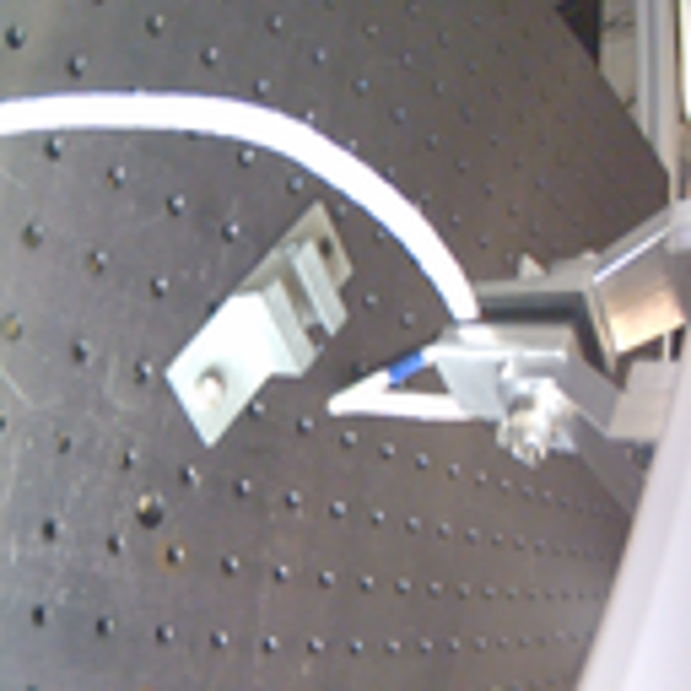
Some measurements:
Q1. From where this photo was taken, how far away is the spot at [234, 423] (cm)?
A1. 22.2 cm

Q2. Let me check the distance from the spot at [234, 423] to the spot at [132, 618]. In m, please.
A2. 0.070 m

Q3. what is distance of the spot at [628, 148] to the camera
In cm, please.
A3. 44.3 cm

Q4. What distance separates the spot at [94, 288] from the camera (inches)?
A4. 7.4 in

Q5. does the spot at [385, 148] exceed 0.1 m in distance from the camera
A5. yes

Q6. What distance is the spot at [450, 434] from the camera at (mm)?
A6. 298 mm

